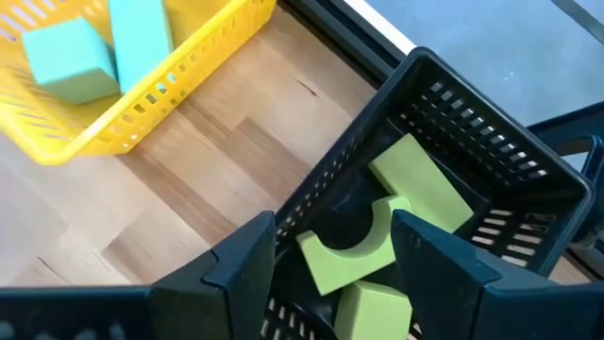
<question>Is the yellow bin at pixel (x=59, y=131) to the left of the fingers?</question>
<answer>Yep</answer>
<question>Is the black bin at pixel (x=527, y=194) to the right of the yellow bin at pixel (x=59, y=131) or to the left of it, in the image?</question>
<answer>Right</answer>
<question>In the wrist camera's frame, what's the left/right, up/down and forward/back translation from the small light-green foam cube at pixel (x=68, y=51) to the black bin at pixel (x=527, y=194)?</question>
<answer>Right: 24.3 centimeters; down: 7.3 centimeters; forward: 1.7 centimeters</answer>
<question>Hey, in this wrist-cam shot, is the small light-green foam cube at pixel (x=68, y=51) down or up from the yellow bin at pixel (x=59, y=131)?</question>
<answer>Up</answer>
